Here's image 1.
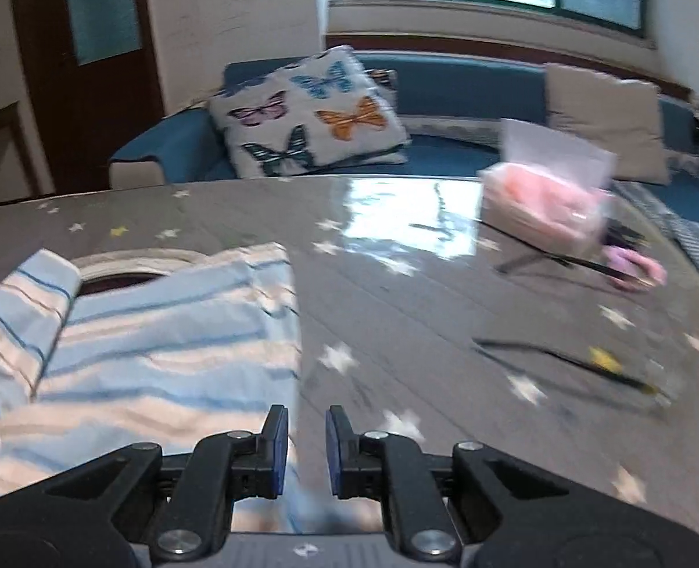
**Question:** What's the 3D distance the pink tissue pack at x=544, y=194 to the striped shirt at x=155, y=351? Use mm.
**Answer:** 369

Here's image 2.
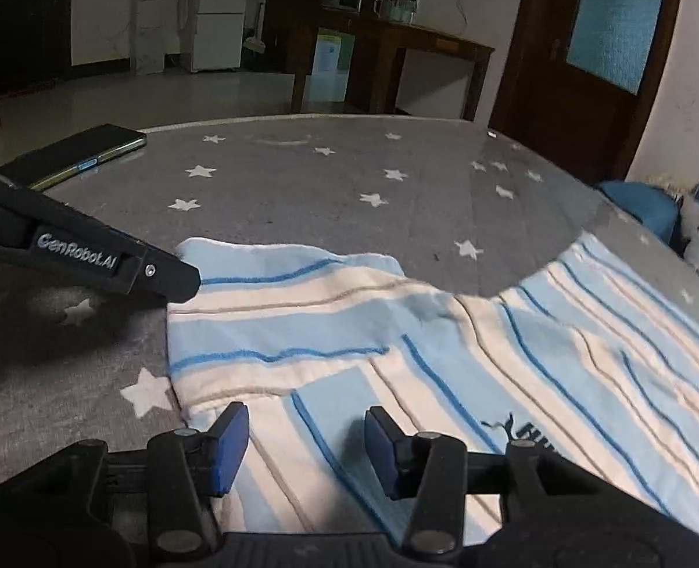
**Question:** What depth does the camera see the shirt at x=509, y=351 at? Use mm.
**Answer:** 226

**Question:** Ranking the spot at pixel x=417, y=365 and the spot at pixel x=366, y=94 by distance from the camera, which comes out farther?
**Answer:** spot at pixel x=366, y=94

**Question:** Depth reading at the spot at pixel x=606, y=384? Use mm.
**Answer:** 227

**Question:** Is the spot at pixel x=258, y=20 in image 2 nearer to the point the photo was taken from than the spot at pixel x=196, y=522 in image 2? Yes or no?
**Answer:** no

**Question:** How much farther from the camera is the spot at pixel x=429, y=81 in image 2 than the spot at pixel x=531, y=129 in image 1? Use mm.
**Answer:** 2158

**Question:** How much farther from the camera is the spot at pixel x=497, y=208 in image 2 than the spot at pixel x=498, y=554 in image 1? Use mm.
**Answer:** 352

